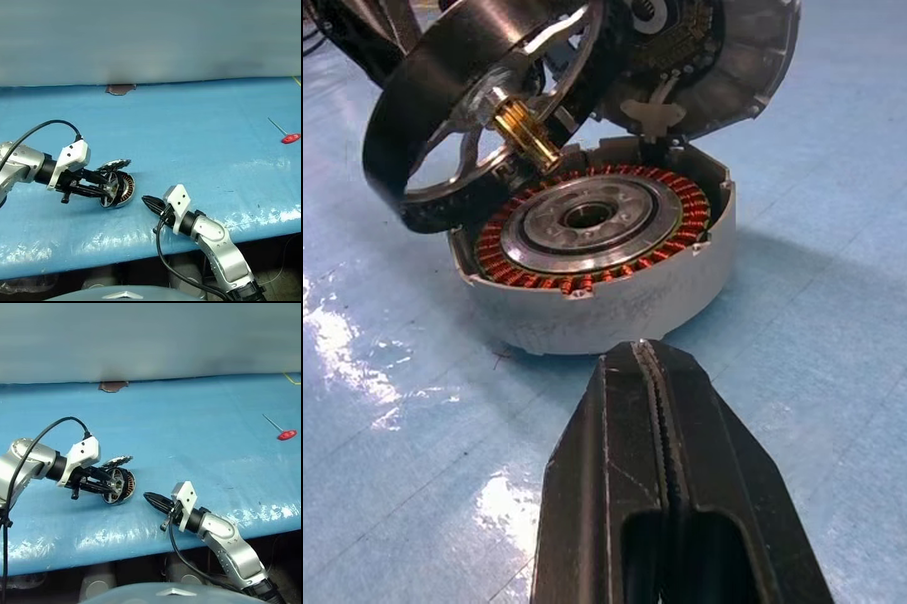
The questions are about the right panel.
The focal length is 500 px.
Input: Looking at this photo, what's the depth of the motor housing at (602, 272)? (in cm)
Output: Maybe 14.8 centimetres.
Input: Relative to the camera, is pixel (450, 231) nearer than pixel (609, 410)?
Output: no
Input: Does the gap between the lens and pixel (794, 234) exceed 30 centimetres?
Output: no
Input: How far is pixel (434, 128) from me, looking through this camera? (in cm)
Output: Estimated at 12.0 centimetres.
